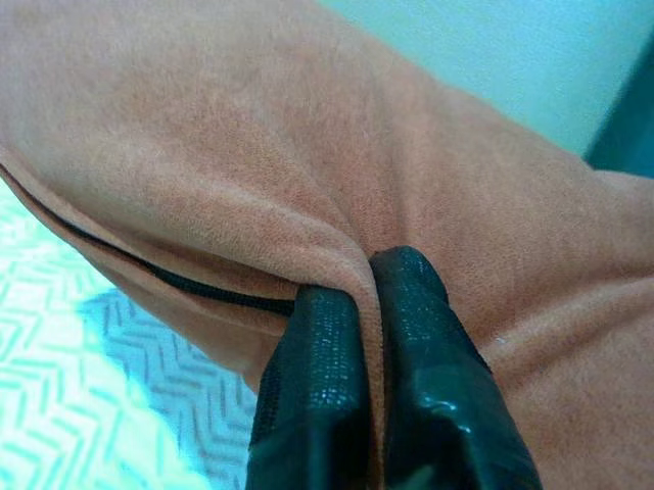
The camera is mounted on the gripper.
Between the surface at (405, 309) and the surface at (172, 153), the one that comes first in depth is the surface at (405, 309).
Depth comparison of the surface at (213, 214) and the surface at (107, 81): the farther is the surface at (107, 81).
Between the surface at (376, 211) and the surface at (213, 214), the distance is 0.042m.
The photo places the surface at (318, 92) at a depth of 0.122m.
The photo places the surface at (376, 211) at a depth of 0.107m.
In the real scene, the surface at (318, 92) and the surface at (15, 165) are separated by 0.093m, point to point.
